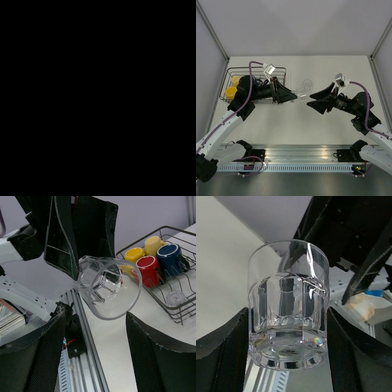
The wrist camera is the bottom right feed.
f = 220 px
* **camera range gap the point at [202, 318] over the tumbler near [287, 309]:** 14 inches
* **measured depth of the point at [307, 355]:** 5 inches
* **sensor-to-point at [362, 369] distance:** 3 inches
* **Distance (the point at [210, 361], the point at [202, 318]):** 17 inches
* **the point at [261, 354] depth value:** 5 inches
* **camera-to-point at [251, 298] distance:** 6 inches
